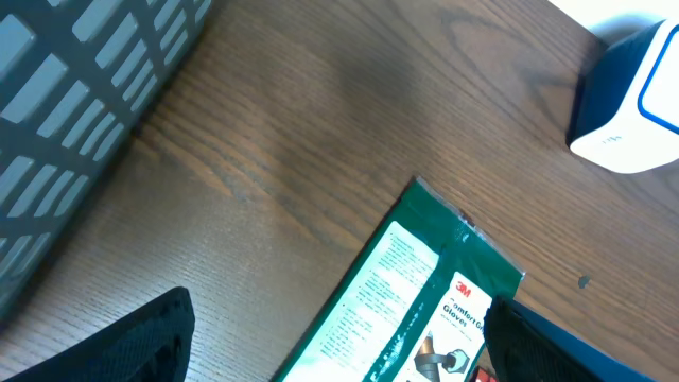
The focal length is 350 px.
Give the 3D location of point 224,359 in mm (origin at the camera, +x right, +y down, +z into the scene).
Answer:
(-86, 122, 249)

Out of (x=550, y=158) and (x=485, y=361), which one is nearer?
(x=485, y=361)

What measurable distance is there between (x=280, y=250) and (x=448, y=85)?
0.720ft

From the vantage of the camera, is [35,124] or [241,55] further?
[241,55]

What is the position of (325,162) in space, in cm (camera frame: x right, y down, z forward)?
(-1.5, -2.4, 28.9)

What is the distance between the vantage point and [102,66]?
0.146 meters

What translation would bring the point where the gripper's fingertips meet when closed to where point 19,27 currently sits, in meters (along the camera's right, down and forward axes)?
(-0.090, -0.080, 0.001)

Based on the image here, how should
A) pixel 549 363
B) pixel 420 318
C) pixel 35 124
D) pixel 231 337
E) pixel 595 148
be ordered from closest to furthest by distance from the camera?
pixel 549 363
pixel 35 124
pixel 231 337
pixel 420 318
pixel 595 148

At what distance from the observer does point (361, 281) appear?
27.0 cm

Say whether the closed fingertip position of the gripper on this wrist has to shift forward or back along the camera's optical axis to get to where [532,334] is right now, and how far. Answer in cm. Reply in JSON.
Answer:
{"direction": "back", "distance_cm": 2.1}

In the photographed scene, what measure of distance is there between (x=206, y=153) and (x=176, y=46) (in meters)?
0.079

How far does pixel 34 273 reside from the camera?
0.226 m

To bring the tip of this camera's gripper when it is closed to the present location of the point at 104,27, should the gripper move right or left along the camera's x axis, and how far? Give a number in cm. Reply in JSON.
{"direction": "left", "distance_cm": 9.1}

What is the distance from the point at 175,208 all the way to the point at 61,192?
82 millimetres

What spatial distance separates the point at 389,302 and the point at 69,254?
0.231 meters

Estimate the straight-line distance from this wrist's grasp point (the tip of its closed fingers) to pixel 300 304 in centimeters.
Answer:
18.4

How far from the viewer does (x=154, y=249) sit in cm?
24.7

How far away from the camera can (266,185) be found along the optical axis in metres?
0.274

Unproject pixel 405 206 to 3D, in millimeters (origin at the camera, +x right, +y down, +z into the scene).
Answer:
(54, 13, 294)

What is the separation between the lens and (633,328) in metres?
0.352

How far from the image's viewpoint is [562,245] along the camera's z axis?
34.2 centimetres

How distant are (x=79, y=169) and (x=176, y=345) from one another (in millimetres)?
144

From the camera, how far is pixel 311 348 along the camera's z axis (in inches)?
10.00

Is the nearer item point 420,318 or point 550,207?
point 420,318

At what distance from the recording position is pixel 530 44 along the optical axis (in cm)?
36.5

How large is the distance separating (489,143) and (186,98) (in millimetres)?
274

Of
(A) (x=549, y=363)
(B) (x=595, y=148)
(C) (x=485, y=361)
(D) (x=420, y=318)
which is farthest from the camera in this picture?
(B) (x=595, y=148)
